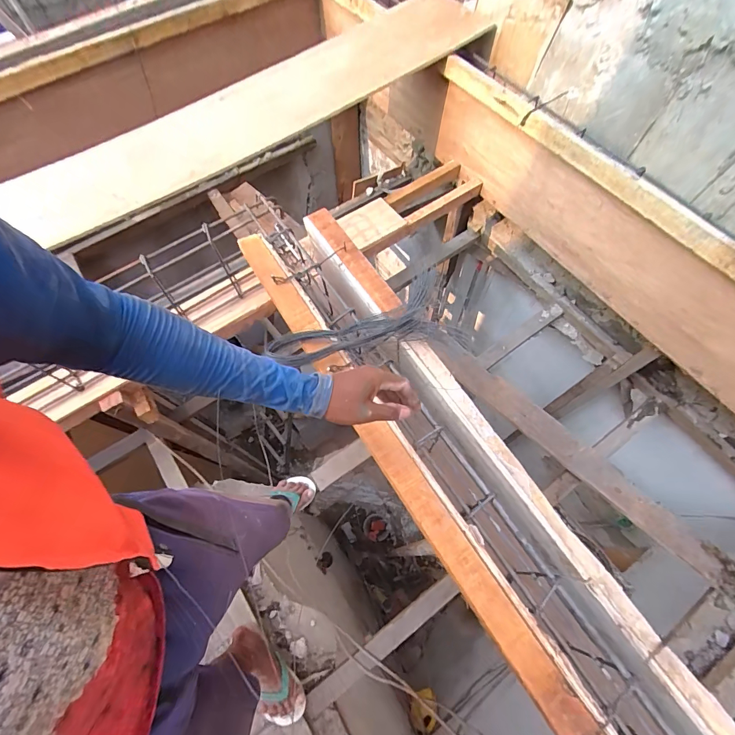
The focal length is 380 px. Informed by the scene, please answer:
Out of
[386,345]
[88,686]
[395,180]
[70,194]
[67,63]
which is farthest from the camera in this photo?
[395,180]

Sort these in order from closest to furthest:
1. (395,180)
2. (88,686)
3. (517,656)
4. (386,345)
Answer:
(88,686) < (517,656) < (386,345) < (395,180)

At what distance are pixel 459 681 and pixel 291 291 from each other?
7.581 ft

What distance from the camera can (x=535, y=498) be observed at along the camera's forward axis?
0.65 meters

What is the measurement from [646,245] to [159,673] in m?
1.34

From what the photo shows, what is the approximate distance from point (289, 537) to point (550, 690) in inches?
34.52

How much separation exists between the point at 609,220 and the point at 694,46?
0.39 metres

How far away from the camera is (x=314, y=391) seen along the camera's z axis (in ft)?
1.52

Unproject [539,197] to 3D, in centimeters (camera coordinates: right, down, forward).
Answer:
(54.4, -54.1, 119.4)

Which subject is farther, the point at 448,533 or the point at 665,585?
the point at 665,585

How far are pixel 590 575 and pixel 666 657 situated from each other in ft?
0.44

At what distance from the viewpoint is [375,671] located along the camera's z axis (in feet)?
3.48

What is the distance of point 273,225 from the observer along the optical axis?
3.530 feet

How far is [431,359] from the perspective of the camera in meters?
0.77

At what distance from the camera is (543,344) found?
167.5 cm

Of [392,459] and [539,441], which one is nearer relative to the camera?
[392,459]

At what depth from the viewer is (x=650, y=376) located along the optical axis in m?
1.40

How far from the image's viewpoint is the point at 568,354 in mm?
1626

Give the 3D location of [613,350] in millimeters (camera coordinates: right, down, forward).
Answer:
(966, -67, 1480)

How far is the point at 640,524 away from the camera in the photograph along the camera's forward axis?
1181mm

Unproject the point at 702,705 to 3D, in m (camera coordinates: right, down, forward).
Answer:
(0.464, 0.467, 0.521)

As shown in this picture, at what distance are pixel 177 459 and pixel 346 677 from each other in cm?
85.5

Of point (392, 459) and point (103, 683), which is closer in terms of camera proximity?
point (103, 683)
